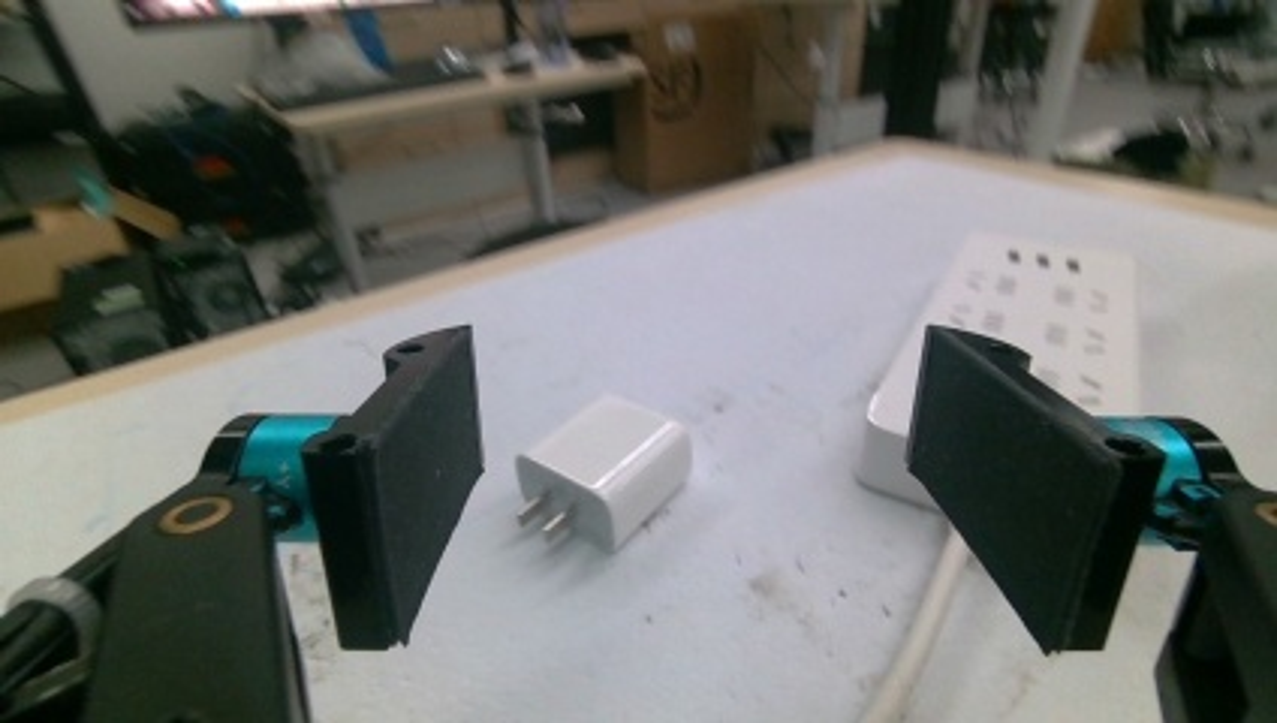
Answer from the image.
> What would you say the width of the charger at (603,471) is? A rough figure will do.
About 6 centimetres.
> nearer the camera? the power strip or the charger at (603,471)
The charger is closer.
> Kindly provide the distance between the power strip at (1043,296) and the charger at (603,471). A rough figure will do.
Roughly 23 centimetres in a straight line.
